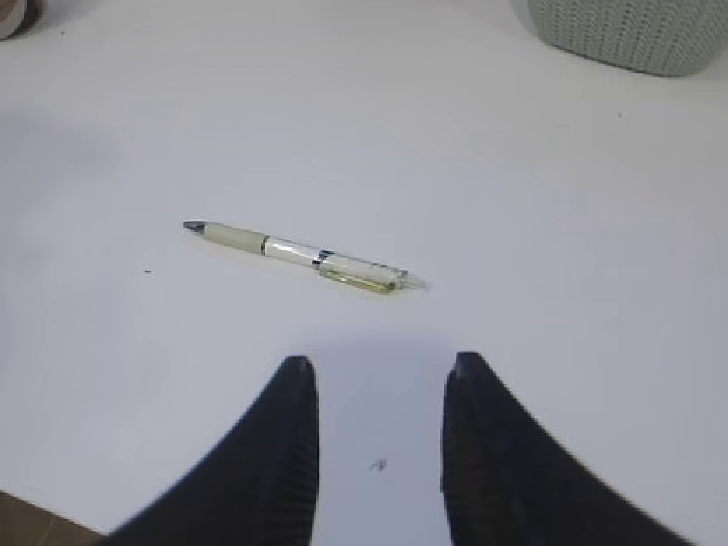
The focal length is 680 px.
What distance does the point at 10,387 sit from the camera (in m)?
0.380

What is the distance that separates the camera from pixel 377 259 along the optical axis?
39.2 cm

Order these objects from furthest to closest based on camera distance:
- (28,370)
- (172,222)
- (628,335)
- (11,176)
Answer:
(11,176) → (172,222) → (28,370) → (628,335)

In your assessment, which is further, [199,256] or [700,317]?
[199,256]

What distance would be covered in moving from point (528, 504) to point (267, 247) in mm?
332

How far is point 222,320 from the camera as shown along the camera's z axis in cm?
38.4

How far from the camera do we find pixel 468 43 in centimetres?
46.9

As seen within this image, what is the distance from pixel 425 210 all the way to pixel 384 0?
7.58 inches

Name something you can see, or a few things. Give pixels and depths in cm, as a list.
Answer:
- basket [646, 7]: 38.4 cm
- pen [305, 252]: 39.1 cm

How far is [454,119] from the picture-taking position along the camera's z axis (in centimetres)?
43.7

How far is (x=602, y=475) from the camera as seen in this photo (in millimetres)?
322

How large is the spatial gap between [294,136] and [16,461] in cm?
24.0

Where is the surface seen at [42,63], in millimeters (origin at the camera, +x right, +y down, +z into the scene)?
(-236, -154, 505)

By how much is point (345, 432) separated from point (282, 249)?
111 millimetres

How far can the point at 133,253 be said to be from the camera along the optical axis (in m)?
0.413

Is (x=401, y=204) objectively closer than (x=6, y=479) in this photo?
No

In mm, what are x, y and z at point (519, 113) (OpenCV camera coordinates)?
(100, -102, 433)

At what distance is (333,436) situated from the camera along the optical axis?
34.6 centimetres
